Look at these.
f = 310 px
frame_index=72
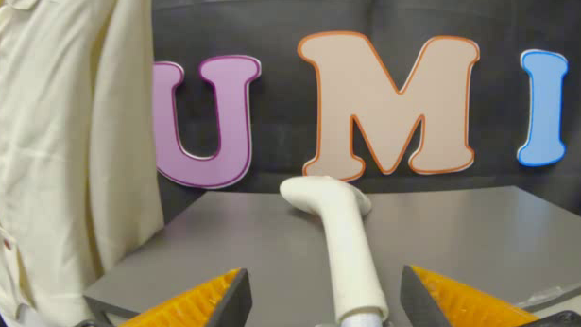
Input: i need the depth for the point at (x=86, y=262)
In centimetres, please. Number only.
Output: 24
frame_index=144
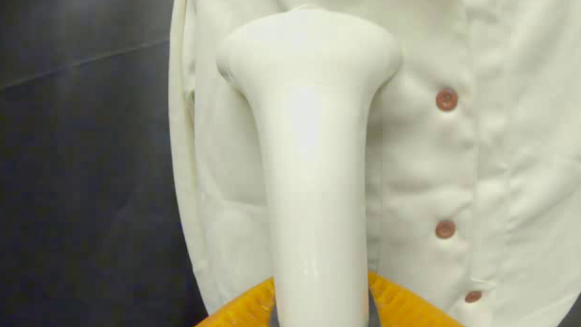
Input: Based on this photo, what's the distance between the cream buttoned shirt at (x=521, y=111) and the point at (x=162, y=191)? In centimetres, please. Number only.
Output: 41
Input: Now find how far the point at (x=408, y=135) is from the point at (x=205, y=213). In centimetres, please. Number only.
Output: 17
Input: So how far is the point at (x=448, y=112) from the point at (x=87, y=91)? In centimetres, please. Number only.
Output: 39
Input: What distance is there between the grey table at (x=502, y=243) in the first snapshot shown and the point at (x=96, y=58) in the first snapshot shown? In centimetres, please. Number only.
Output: 45
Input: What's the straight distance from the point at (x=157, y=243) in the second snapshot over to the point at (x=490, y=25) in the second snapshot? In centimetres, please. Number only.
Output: 46
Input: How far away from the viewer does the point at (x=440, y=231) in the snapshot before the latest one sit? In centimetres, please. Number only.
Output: 32
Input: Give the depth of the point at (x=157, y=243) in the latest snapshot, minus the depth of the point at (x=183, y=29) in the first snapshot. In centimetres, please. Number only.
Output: -14
